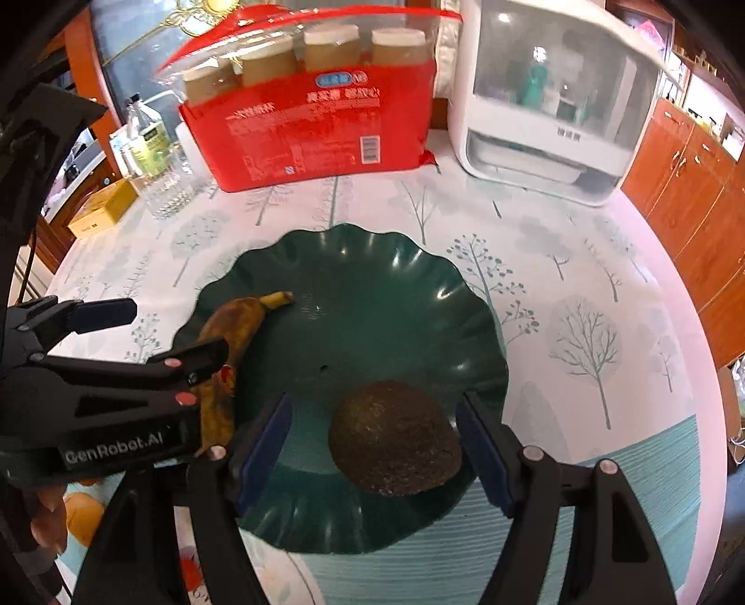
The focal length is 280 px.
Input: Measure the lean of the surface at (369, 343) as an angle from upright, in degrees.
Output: 87°.
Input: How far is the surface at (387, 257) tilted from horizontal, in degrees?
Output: 23°.
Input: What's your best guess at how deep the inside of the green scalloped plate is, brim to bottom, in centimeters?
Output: 1.9 cm.
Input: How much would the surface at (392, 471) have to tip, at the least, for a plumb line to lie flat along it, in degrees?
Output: 55°.
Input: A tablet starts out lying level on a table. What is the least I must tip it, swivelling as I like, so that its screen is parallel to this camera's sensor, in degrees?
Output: 33°.
